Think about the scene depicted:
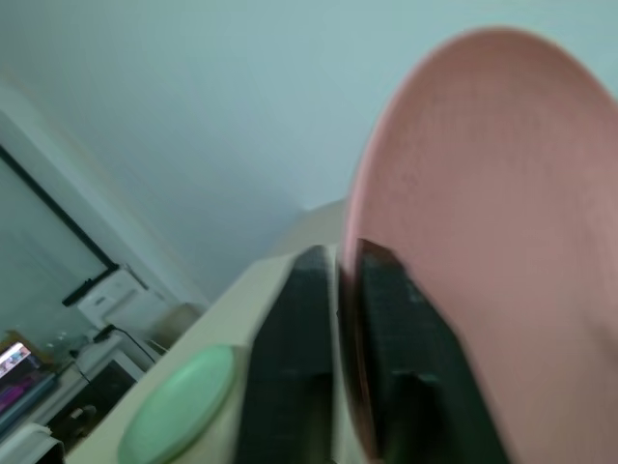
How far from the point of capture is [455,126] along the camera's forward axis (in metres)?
0.139

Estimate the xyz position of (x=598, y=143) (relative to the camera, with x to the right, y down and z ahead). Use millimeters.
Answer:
(134, -40, 172)

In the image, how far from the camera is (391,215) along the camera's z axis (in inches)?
4.60

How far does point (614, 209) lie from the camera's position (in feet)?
0.559

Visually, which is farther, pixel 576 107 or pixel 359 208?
pixel 576 107

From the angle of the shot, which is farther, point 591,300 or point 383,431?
point 591,300

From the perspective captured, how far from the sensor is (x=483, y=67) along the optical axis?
0.140m

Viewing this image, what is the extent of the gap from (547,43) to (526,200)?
0.062 m

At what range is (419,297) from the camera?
7.3 centimetres

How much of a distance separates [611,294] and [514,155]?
73 millimetres

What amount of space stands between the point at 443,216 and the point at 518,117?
0.062 meters

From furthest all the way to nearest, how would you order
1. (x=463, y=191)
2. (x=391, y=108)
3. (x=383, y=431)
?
(x=463, y=191) → (x=391, y=108) → (x=383, y=431)

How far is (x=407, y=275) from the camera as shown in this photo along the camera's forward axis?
7.7 centimetres

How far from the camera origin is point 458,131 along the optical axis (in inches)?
5.51

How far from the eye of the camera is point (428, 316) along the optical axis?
68mm

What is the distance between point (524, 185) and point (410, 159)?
0.231ft

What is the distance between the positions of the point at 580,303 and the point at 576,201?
4.6 centimetres

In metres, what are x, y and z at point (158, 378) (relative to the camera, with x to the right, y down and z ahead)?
(-0.278, 0.281, 0.725)

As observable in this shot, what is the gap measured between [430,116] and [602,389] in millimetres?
119

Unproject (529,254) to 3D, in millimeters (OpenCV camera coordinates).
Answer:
(93, 10, 156)

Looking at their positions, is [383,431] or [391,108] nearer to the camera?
[383,431]

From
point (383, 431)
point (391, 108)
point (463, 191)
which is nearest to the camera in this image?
point (383, 431)

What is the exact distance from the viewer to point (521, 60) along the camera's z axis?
0.149 m
